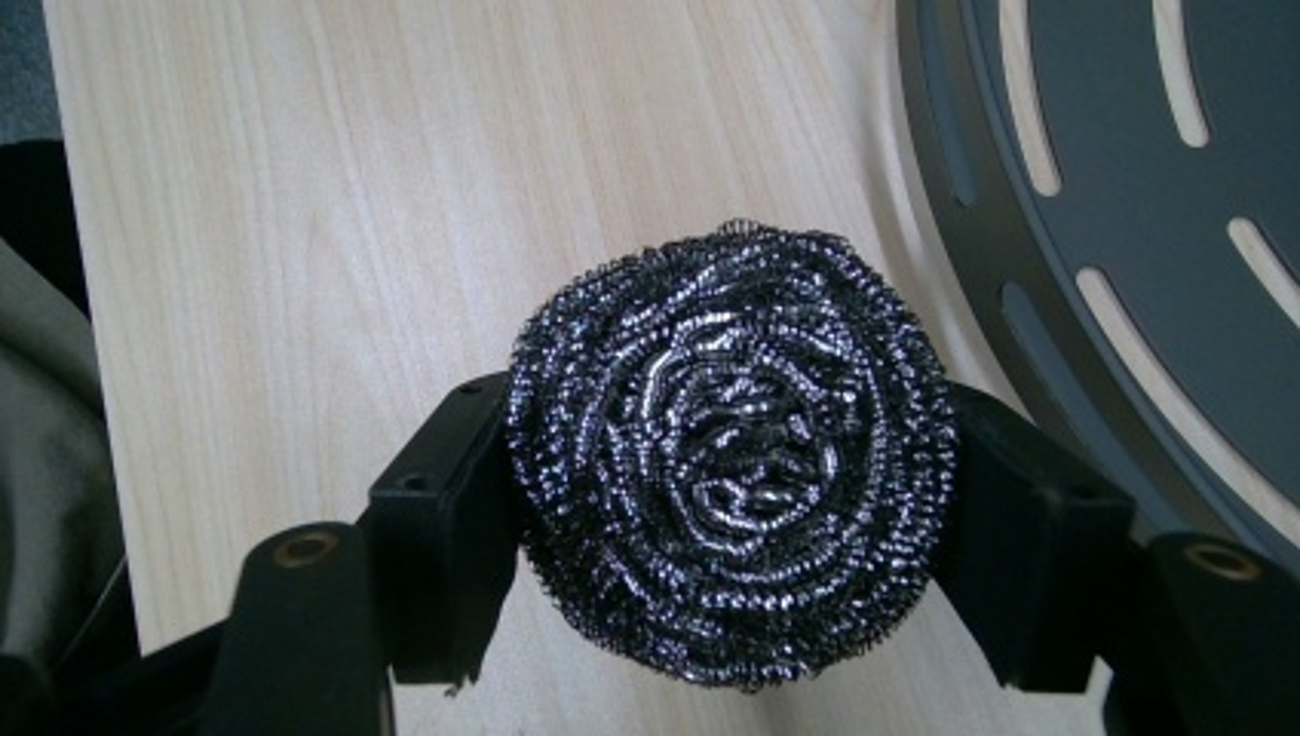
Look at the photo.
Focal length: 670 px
Estimate the round steel wool scourer's real width, not how big it looks in the image. Roughly is fine. Don't use digits.
five centimetres
